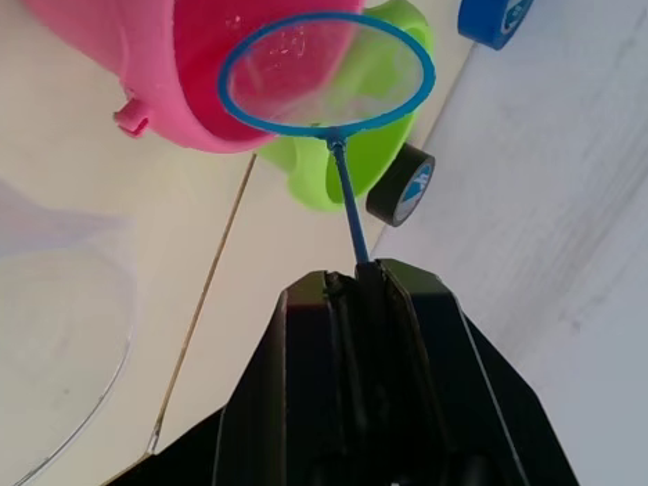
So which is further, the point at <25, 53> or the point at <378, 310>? The point at <25, 53>.
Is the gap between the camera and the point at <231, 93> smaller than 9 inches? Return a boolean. True
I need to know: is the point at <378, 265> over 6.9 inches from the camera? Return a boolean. False
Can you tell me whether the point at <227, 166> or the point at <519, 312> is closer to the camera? The point at <227, 166>.
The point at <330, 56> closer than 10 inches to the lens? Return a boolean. True
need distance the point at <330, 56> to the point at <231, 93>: 1.5 inches.
